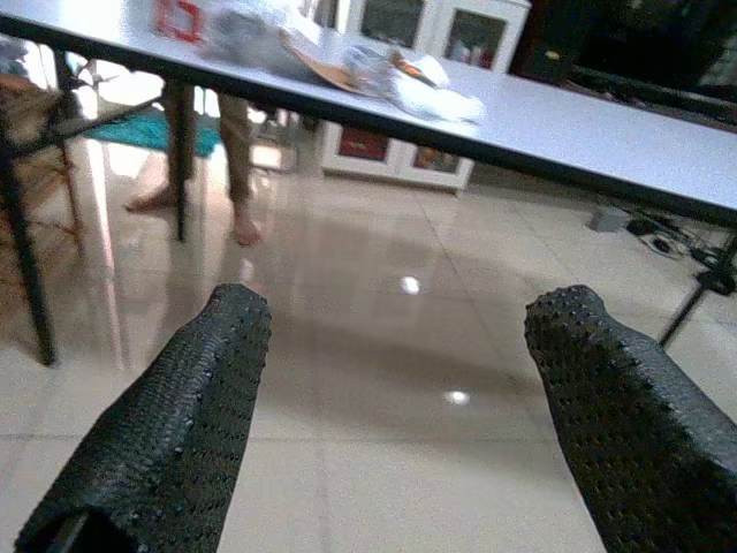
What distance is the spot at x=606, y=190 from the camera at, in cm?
58.5 centimeters
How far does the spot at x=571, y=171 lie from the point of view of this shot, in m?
0.569 meters
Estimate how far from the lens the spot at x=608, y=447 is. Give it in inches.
2.8 inches
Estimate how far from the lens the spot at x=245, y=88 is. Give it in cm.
57.8 centimeters
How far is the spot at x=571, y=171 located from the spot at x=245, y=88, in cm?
41.1 centimeters
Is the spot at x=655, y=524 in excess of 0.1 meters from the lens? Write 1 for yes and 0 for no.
0
